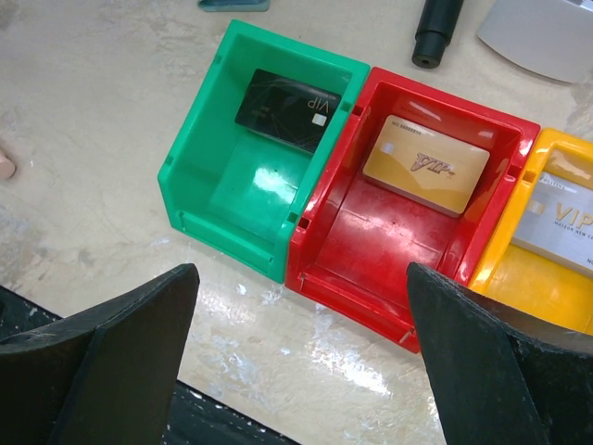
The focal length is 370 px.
With left and right reversed by mistake, which of the dark card located at 283,108 or the pale greyish card located at 554,229 would be picked as 'the one on the left'?
A) the pale greyish card B) the dark card
-> A
Reading the picture upward from its lower edge, which comes last, the dark card located at 283,108 or the pale greyish card located at 554,229?
A) the dark card B) the pale greyish card
-> A
If the camera wanted to lean toward the pale greyish card located at 554,229, which way would it lean, left or right?
A) left B) right
-> B
